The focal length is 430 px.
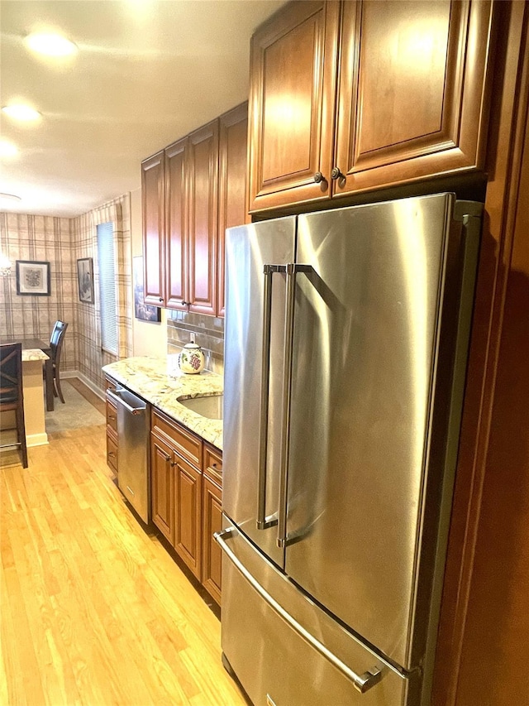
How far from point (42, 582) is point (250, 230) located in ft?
7.12

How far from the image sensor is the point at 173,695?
5.51ft

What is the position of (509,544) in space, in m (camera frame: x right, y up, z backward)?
(0.53, -0.42, -0.93)

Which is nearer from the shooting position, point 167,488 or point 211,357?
point 167,488

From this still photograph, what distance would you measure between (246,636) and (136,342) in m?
3.24

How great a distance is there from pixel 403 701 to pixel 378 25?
1.64m

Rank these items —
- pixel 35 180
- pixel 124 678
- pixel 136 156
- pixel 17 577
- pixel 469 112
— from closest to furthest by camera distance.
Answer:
1. pixel 469 112
2. pixel 124 678
3. pixel 17 577
4. pixel 136 156
5. pixel 35 180

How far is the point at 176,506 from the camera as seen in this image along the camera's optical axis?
226 centimetres

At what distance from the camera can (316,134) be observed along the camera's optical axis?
1.27 metres

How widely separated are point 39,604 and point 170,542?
676 millimetres

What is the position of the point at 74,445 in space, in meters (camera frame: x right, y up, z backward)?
(-1.80, -0.88, -4.07)

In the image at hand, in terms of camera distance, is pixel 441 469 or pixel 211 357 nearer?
pixel 441 469

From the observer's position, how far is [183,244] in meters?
2.58

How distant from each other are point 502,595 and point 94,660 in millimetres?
1706

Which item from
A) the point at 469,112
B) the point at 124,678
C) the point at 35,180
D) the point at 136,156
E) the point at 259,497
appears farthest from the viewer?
the point at 35,180

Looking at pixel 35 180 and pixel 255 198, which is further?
pixel 35 180

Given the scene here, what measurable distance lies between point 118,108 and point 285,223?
4.84 feet

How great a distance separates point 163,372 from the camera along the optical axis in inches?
121

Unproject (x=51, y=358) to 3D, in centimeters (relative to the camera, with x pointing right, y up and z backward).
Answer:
(-246, -7, -496)

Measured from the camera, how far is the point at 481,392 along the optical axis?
0.93 meters

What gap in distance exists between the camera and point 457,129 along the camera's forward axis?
897 millimetres

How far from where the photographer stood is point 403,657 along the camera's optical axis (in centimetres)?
101

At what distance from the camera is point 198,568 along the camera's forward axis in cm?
209
